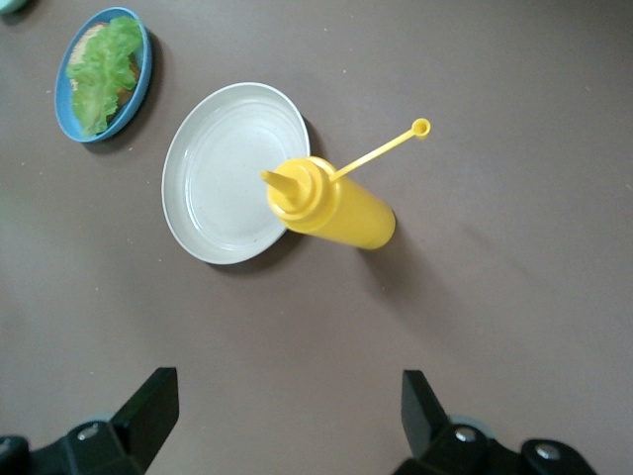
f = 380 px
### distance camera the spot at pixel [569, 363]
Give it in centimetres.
It's about 27.5 centimetres away.

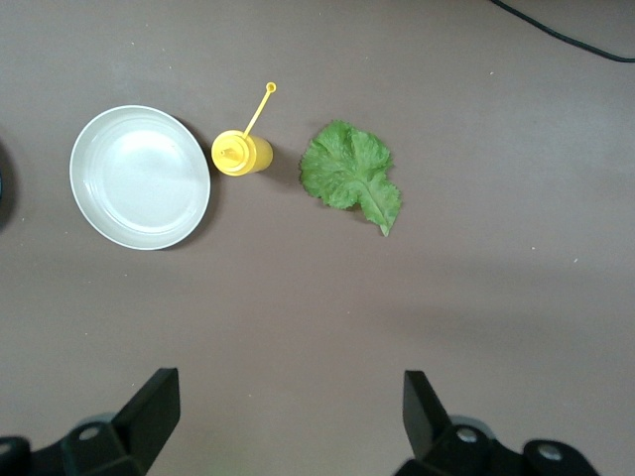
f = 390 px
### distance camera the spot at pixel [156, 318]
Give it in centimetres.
It's about 59.6 centimetres away.

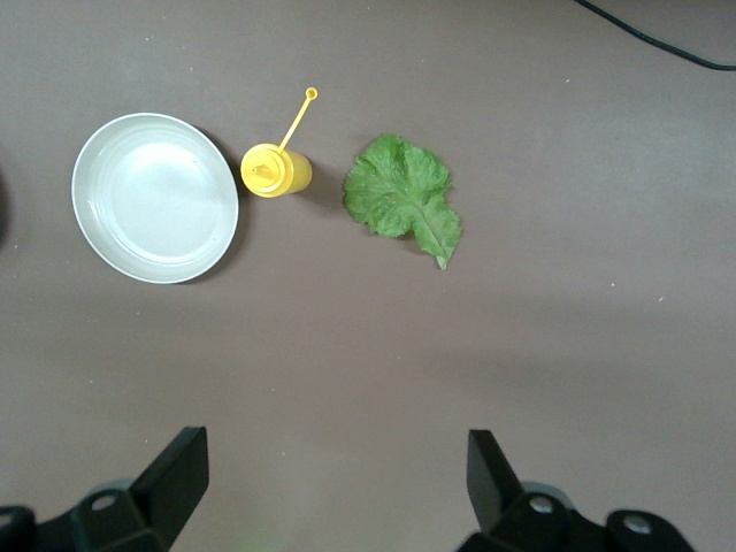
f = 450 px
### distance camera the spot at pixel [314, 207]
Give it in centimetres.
It's about 54.2 centimetres away.

